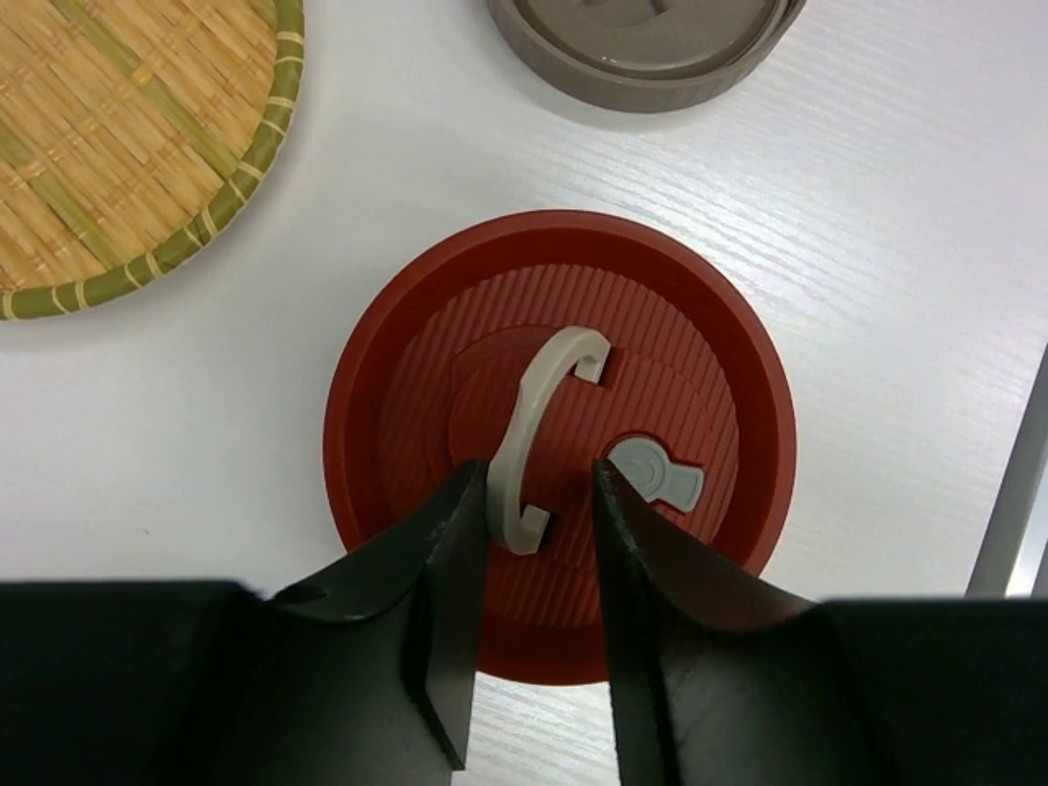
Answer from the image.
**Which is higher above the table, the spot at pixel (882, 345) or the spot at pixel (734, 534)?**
The spot at pixel (734, 534)

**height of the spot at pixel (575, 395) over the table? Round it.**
6 centimeters

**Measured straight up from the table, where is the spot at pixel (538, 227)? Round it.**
6 centimeters

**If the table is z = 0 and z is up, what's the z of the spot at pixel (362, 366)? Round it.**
6 centimeters

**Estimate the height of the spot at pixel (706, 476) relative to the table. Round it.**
6 centimeters

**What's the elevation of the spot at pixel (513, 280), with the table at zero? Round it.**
6 centimeters

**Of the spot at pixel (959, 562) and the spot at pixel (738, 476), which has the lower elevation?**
The spot at pixel (959, 562)

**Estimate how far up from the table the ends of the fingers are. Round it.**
7 centimeters

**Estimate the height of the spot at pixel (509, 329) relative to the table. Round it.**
6 centimeters

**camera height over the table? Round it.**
22 centimeters

